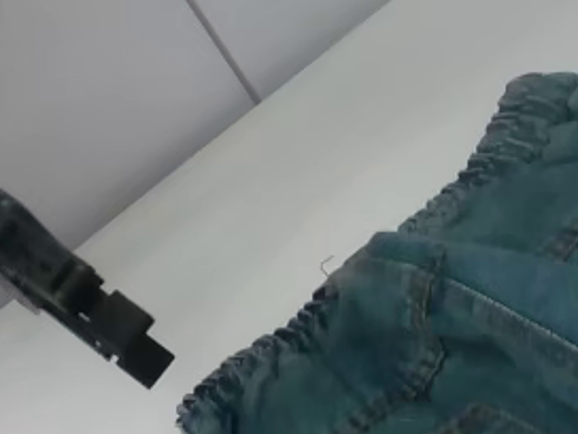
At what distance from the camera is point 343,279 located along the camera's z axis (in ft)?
1.922

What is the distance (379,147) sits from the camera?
725 mm

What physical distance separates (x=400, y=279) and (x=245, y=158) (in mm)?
299

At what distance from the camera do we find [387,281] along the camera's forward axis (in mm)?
558

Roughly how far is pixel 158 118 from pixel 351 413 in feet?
1.298

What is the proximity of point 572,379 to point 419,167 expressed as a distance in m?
0.242

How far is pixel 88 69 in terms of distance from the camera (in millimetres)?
838

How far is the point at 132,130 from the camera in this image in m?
0.867

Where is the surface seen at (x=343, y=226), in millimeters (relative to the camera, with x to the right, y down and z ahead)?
(28, 5, 670)

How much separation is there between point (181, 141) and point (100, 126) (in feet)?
0.198

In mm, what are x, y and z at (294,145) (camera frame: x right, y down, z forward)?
(3, -44, 802)

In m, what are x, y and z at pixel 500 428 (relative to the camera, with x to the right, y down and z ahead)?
(0.075, 0.076, 0.464)

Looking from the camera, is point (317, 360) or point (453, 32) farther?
point (453, 32)

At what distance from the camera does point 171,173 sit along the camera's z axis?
0.889 metres

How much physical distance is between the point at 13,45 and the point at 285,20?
190mm

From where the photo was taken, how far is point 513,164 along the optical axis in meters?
0.611

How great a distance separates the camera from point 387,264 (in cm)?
56.3

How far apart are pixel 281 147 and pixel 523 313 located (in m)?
0.347

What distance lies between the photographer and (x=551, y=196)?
1.875 ft
